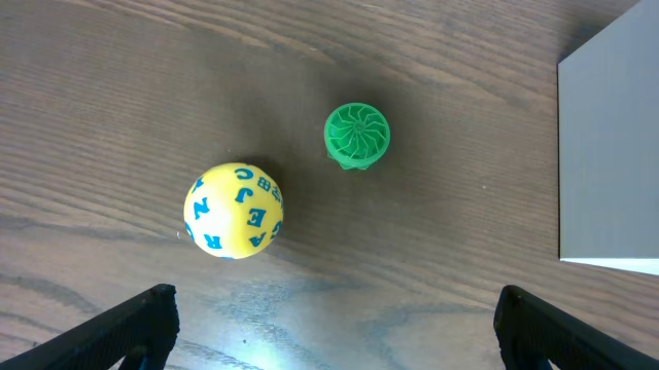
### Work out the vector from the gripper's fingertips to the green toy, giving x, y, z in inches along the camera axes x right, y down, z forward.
(0.8, -2.8, 6.3)

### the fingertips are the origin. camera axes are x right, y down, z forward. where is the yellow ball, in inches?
(-2.3, -1.0, 4.3)

